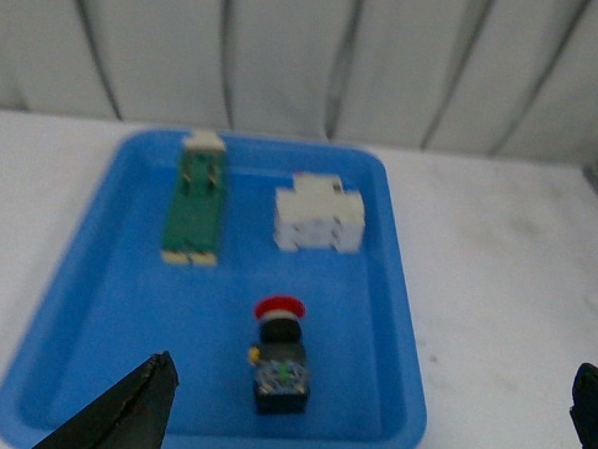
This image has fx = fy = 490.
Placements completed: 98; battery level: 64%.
Find the real distance, not the image one, between the blue tray at 90,322 and the spot at 279,359. (Unit: millimeters) Leave out the unit. -> 151
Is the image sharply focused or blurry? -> Somewhat blurry.
How much farther from the camera is the surface at 121,105 than the surface at 78,316? (Unit: millimeters) Leave out the unit. -> 200
Which object, the surface at 122,254 or the surface at 325,70, has more distance to the camera? -> surface at 325,70
The spot at 279,359 closer than the blue tray at 90,322? -> Yes.
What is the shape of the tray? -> The tray is rectangular with rounded corners.
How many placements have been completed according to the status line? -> 98 placements.
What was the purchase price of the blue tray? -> The photo cannot show that.
